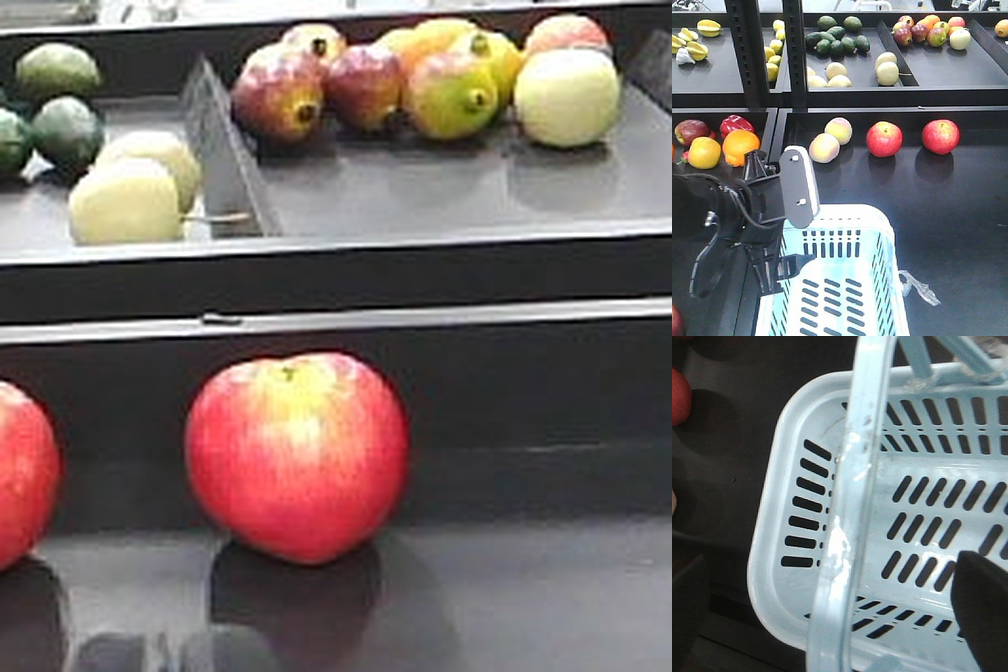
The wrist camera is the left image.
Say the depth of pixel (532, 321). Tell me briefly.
From the viewpoint of this photo, pixel (532, 321) is 81.4 cm away.
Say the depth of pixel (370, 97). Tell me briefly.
From the viewpoint of this photo, pixel (370, 97) is 138.9 cm away.
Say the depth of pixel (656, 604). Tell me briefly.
From the viewpoint of this photo, pixel (656, 604) is 69.3 cm away.
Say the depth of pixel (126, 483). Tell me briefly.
From the viewpoint of this photo, pixel (126, 483) is 81.1 cm away.
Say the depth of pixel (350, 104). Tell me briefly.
From the viewpoint of this photo, pixel (350, 104) is 139.5 cm away.
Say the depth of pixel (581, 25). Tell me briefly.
From the viewpoint of this photo, pixel (581, 25) is 149.0 cm away.
